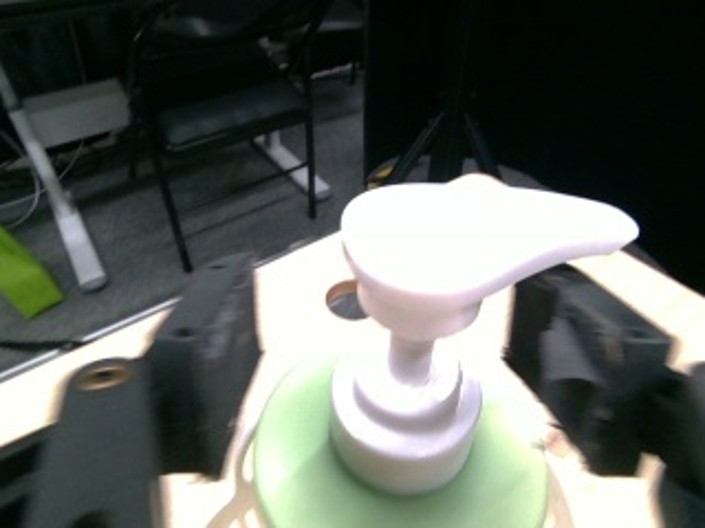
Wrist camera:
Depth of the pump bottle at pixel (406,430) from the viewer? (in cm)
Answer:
10.0
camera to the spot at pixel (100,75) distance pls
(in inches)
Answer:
60.7
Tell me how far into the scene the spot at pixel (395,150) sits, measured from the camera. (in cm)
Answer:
150.1
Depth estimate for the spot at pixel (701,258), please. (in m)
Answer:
1.183
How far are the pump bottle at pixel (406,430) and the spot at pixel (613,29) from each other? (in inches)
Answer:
49.4
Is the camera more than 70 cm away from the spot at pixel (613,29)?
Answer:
Yes.
